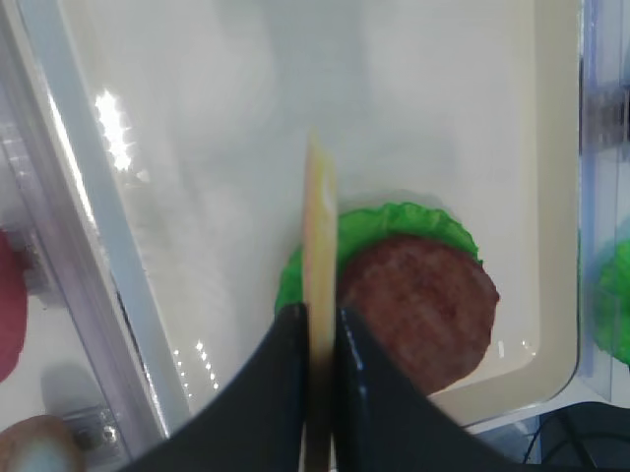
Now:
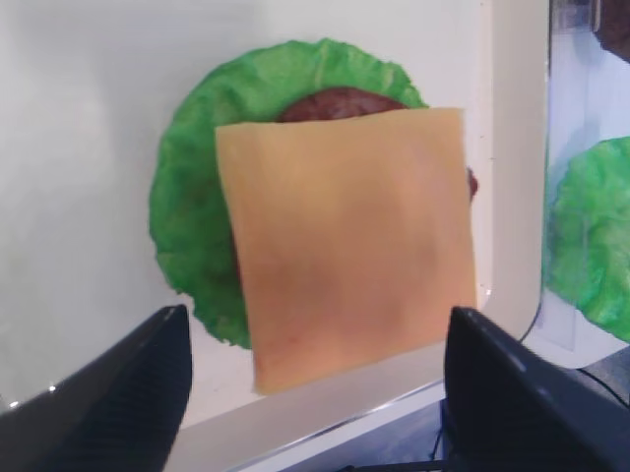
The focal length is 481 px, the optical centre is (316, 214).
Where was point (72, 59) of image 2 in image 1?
[233, 222]
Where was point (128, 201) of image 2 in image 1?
[264, 297]
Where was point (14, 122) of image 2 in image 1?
[202, 259]
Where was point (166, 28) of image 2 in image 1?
[286, 196]
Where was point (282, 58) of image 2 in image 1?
[357, 218]
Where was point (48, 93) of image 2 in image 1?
[220, 242]
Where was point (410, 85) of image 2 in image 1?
[453, 221]
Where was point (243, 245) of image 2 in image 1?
hidden
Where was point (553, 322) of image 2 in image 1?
[597, 376]
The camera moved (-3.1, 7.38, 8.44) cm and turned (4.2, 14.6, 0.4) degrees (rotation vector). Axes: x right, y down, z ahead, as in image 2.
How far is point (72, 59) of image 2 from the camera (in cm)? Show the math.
Same point in image 1: (233, 222)
Lens distortion: small
Corrected for the turn = (233, 222) rotated by (-4.2, -14.6, -0.4) degrees = (97, 261)
Shift in y = 261 - 59 = 202 px
Pixels from centre = 261 - 214 = 47 px
Depth = (focal length * move down - pixels from centre * move ahead) / shift = (481 * 7.38 - 47 * 8.44) / 202 = (3549.78 - 396.68) / 202 = 3153.1 / 202 = 15.6 cm
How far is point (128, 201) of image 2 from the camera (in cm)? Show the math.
Same point in image 1: (264, 297)
Lens distortion: small
Corrected for the turn = (264, 297) rotated by (-4.2, -14.6, -0.4) degrees = (132, 341)
Shift in y = 341 - 201 = 140 px
Pixels from centre = 341 - 214 = 127 px
Depth = (focal length * move down - pixels from centre * move ahead) / shift = (481 * 7.38 - 127 * 8.44) / 140 = (3549.78 - 1071.88) / 140 = 2477.9 / 140 = 17.7 cm
